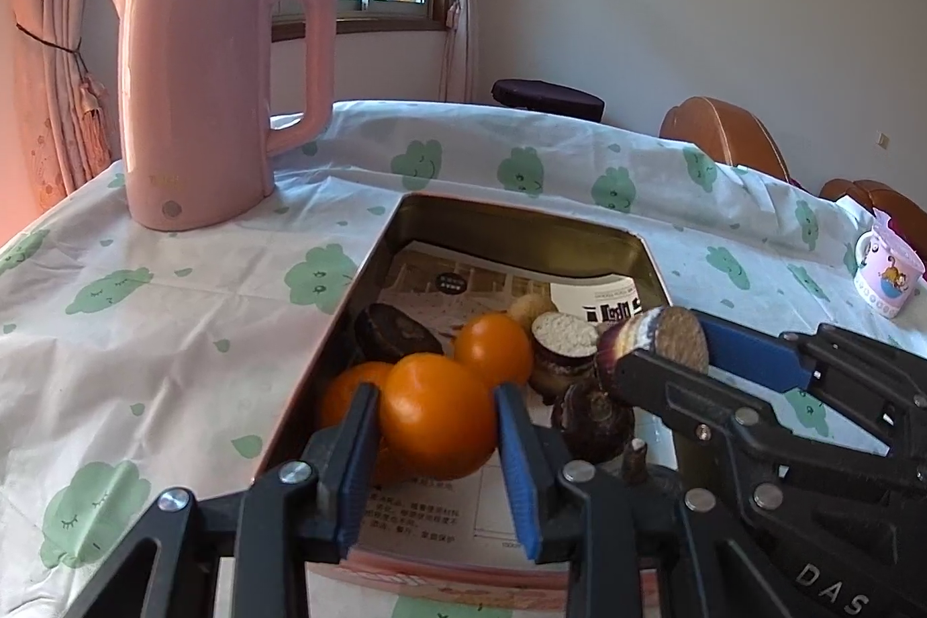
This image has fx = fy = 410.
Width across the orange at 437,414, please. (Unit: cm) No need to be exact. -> 3
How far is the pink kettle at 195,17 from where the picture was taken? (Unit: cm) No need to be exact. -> 20
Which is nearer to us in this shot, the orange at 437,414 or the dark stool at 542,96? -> orange
